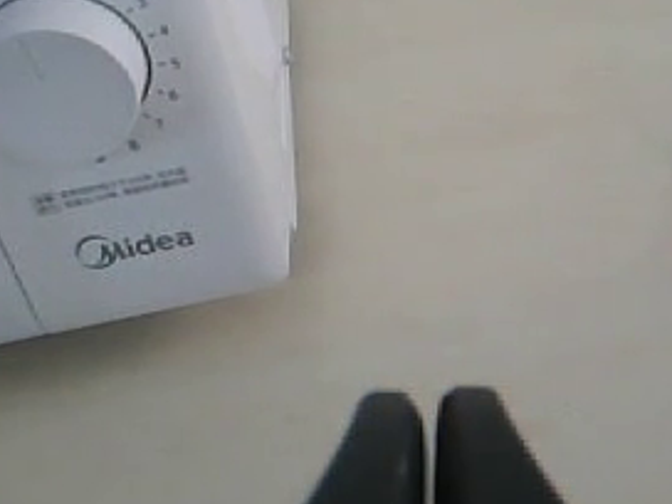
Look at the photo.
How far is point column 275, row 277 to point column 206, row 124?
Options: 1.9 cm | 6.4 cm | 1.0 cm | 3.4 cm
6.4 cm
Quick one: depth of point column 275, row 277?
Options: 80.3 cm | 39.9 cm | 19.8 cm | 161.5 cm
39.9 cm
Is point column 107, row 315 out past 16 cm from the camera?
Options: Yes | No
Yes
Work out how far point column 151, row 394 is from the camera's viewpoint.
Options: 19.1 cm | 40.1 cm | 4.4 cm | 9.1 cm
40.1 cm
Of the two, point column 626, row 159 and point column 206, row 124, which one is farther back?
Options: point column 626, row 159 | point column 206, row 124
point column 626, row 159
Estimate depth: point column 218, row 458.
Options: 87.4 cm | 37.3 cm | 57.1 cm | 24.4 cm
37.3 cm
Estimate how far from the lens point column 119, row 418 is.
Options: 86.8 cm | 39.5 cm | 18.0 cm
39.5 cm
